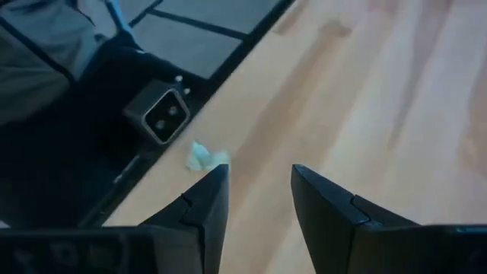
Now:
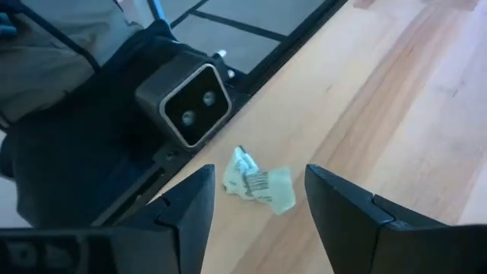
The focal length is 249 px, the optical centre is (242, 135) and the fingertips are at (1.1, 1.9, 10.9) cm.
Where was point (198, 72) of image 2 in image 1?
[164, 95]
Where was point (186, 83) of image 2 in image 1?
[157, 102]
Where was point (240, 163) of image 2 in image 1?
[197, 151]
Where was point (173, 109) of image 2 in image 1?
[150, 120]
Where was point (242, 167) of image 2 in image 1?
[198, 153]
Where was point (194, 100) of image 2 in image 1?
[163, 113]
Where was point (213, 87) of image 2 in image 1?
[175, 103]
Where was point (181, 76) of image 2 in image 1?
[154, 98]
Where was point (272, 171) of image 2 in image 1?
[216, 153]
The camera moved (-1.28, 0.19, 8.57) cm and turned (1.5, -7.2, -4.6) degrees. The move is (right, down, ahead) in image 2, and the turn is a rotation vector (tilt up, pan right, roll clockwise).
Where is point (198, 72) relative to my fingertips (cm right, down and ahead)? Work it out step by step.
Same point in image 1: (164, 95)
Lens distortion: small
Without the rotation = (164, 95) rotated by (-1.5, 7.2, 4.6) degrees = (200, 98)
Shift in y = 98 − 72 = 26 px
Pixels from centre = 98 − 135 = -37 px
Depth = (focal length × move down − pixels from centre × move ahead) / shift = (249 × 0.19 − (-37) × 8.57) / 26 = (47.31 − (-317.09)) / 26 = 364.4 / 26 = 14.0 cm
Right of the camera = (x − centre x) × depth / focal length = (198 − 242) × 14.0 / 249 = -2.5 cm
Down from the camera = (y − centre y) × depth / focal length = (72 − 135) × 14.0 / 249 = -3.5 cm
From the fingertips = (right, down, depth) − fingertips = (-2.5, -3.5, 14.0) − (1.1, 1.9, 10.9) = (-3.6, -5.4, 3.1) cm
Between the fingers? no
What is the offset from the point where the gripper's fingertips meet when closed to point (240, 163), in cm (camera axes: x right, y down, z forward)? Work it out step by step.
Same point in image 1: (197, 151)
Lens distortion: small, but the shift is too small to rely on once the turn is undone
Depth by eye ≈ 14.6 cm
Right of the camera = (x − centre x) × depth / focal length = (240 − 242) × 14.6 / 249 = -0.1 cm
Down from the camera = (y − centre y) × depth / focal length = (163 − 135) × 14.6 / 249 = 1.6 cm
From the fingertips = (right, down, depth) − fingertips = (-0.1, 1.6, 14.6) − (1.1, 1.9, 10.9) = (-1.2, -0.3, 3.7) cm
Between the fingers? no
